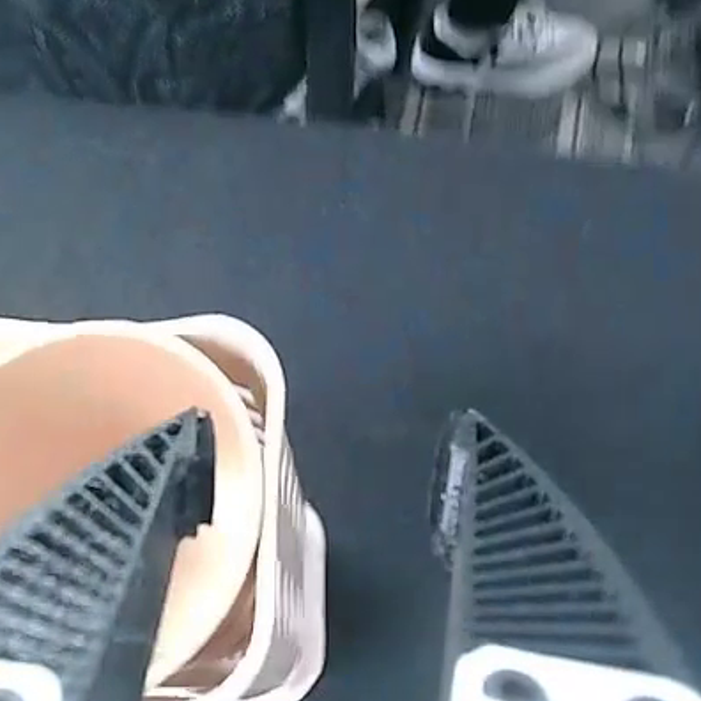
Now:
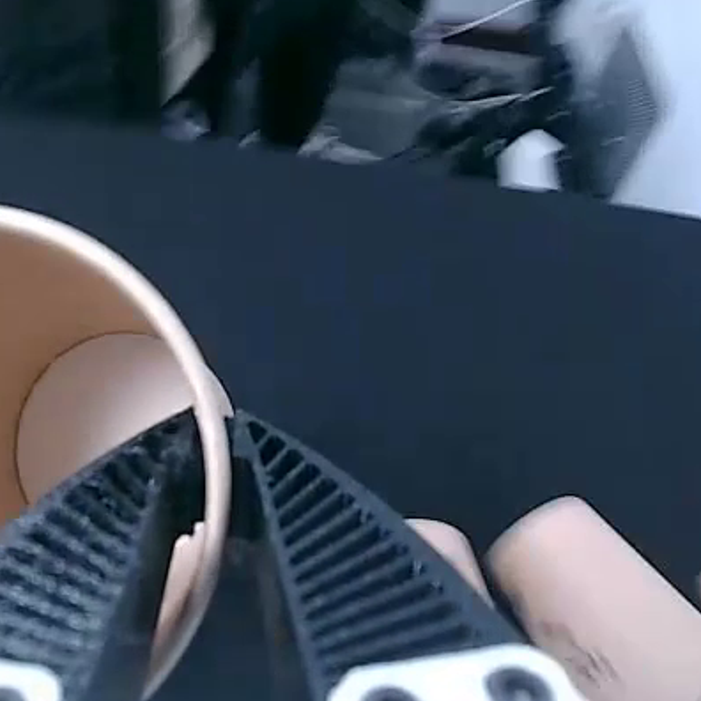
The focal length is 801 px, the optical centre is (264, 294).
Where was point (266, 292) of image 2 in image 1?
[531, 432]
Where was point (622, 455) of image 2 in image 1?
out of view
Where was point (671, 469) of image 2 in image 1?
out of view
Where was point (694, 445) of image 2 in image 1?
out of view
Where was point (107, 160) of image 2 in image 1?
[281, 196]
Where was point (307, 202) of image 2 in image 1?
[587, 262]
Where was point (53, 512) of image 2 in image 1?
on the gripper
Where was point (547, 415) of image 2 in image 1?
out of view
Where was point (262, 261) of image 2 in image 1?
[522, 372]
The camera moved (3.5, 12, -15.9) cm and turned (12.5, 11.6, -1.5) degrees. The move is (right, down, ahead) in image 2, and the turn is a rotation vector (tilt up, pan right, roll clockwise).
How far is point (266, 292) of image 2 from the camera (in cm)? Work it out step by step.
Same point in image 1: (531, 432)
Lens distortion: small
With the camera's turn undone = (531, 432) rotated by (-12.5, -11.6, 1.5) degrees = (365, 617)
Shift in y = 617 - 292 = 325 px
Pixels from centre = 617 - 294 = 323 px
Depth = (focal length * move down - pixels from centre * move ahead) / shift = (801 * 12 - 323 * (-15.9)) / 325 = (9612 - (-5135.7)) / 325 = 14747.7 / 325 = 45.4 cm
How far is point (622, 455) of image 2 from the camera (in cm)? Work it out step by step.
Same point in image 1: out of view, so can't triangulate
Depth ~ 40.7 cm
